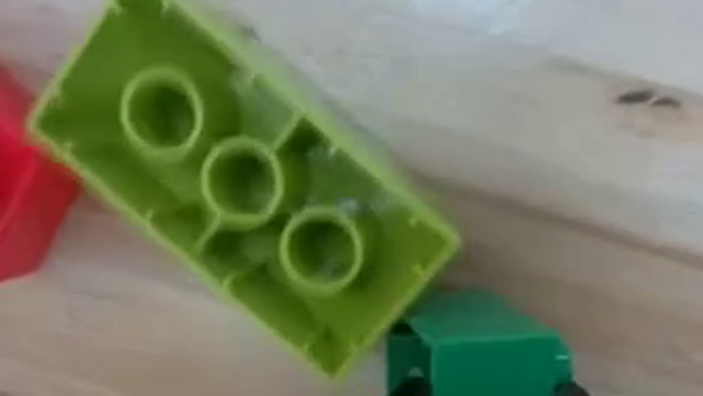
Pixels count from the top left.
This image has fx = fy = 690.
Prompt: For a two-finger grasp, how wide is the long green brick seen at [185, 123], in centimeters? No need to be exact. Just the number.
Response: 3

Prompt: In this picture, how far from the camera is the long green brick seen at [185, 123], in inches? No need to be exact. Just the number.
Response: 4

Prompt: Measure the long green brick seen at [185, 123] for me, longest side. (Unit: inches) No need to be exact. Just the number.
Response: 2

